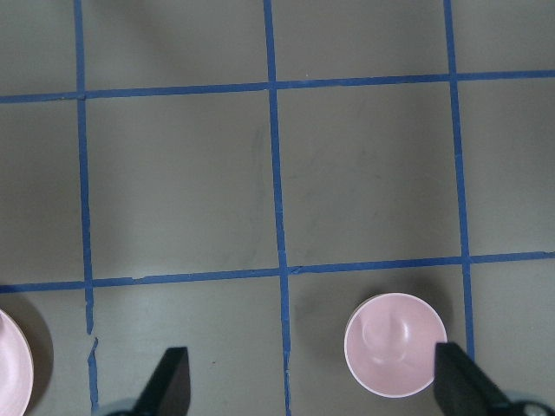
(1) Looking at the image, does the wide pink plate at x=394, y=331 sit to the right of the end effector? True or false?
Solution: True.
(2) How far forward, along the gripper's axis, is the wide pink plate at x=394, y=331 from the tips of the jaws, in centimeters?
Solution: 34 centimeters.
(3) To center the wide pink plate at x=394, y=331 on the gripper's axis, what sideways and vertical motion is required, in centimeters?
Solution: 13 centimeters to the right; 13 centimeters down.
